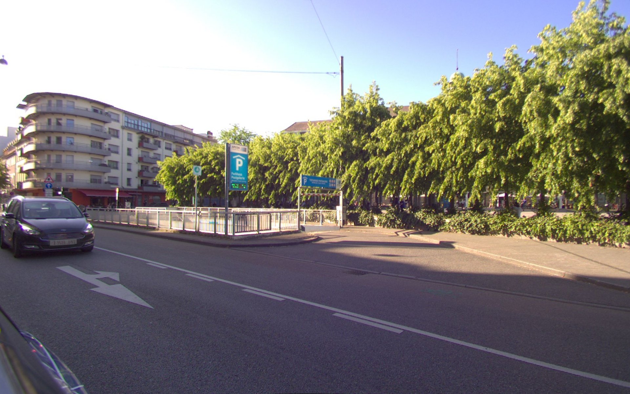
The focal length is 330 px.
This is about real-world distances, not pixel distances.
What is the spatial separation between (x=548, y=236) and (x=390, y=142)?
8.03m

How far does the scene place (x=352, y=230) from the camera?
18717 mm

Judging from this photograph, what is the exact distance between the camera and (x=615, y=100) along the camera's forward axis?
9.49 meters

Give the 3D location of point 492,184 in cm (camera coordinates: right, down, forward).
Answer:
(770, -47, 1384)

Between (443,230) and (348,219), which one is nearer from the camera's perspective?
(443,230)

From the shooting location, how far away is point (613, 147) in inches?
402

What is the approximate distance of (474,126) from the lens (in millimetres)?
13054

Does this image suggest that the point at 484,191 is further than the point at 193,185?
No

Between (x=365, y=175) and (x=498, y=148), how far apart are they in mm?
7925

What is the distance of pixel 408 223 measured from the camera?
17.3 metres

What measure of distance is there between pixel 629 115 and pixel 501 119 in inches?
152

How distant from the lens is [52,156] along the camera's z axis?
51.4 m

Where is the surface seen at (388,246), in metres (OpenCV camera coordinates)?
(2.83, 1.77, 11.73)

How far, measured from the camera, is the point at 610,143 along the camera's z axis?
10201 mm

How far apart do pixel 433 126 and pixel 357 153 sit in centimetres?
521

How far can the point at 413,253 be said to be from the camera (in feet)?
33.3

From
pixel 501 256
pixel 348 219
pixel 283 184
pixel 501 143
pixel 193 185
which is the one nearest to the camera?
pixel 501 256

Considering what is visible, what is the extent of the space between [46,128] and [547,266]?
6368 cm

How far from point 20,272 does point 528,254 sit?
42.0ft

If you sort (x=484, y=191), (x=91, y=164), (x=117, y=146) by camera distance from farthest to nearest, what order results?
(x=117, y=146)
(x=91, y=164)
(x=484, y=191)

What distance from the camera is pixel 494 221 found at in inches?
535

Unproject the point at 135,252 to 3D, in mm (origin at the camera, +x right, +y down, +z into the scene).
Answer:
(-5486, 1734, 10249)
